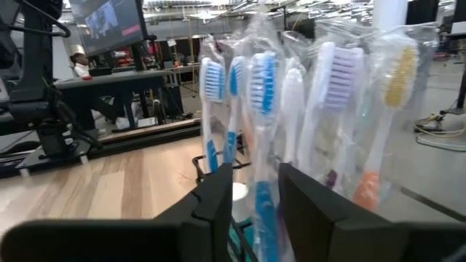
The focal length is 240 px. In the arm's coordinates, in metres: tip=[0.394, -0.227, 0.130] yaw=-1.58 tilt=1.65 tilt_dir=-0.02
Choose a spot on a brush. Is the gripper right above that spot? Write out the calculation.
Brush: pixel (332, 91)
Going straight down, the gripper lands at: (262, 249)
Error right in the picture ≈ 0.038 m
Error up in the picture ≈ 0.007 m
Picture right, in the arm's axes = (cos(yaw), sin(yaw)) = (cos(-1.58), sin(-1.58)) = (-0.009, -1.000)
Picture up, in the arm's axes = (-sin(yaw), cos(yaw)) = (1.000, -0.009)
Move = error right * picture right + error up * picture up = 0.038 * (-0.009, -1.000) + 0.007 * (1.000, -0.009) = (0.007, -0.038) m
Goal = tip + move = (0.394, -0.227) + (0.007, -0.038) = (0.401, -0.265) m
Distance to move = sqrt(0.007^2 + (-0.038)^2) = 0.039 m
Lined up (within 0.02 m)? 0.039 >= 0.02, so no
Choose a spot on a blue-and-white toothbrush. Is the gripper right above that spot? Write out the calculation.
Blue-and-white toothbrush: pixel (234, 87)
Going straight down, the gripper lands at: (262, 249)
Error right in the picture ≈ -0.007 m
Error up in the picture ≈ 0.074 m
Picture right, in the arm's axes = (cos(yaw), sin(yaw)) = (cos(-1.58), sin(-1.58)) = (-0.009, -1.000)
Picture up, in the arm's axes = (-sin(yaw), cos(yaw)) = (1.000, -0.009)
Move = error right * picture right + error up * picture up = -0.007 * (-0.009, -1.000) + 0.074 * (1.000, -0.009) = (0.074, 0.006) m
Goal = tip + move = (0.394, -0.227) + (0.074, 0.006) = (0.468, -0.221) m
Distance to move = sqrt(0.074^2 + 0.006^2) = 0.074 m
Lined up (within 0.02 m)? 0.074 >= 0.02, so no
